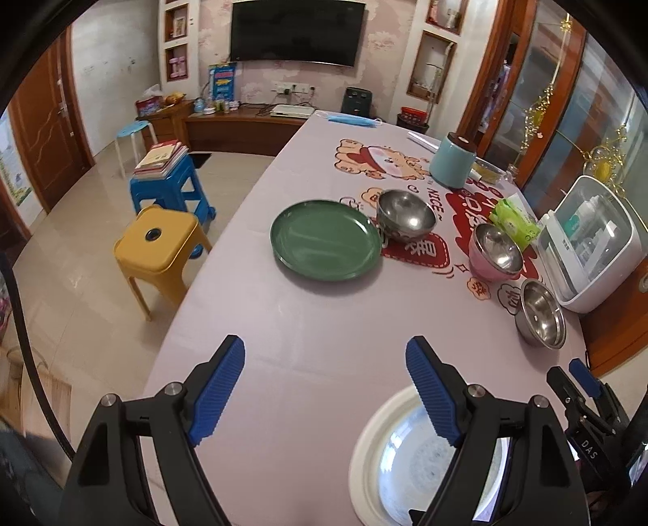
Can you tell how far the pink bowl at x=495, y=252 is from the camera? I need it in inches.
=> From the viewpoint of this photo, the pink bowl at x=495, y=252 is 15.8 inches away.
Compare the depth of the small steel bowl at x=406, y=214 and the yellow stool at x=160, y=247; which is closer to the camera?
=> Comparing how far the small steel bowl at x=406, y=214 and the yellow stool at x=160, y=247 are from the camera, the nearer is the small steel bowl.
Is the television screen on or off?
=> The television screen is dark and appears to be off.
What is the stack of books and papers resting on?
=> It is resting on a blue stool.
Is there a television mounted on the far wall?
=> Yes, there is.
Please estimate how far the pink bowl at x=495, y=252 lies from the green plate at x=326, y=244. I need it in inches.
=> The vector from the pink bowl at x=495, y=252 to the green plate at x=326, y=244 has a length of 13.0 inches.
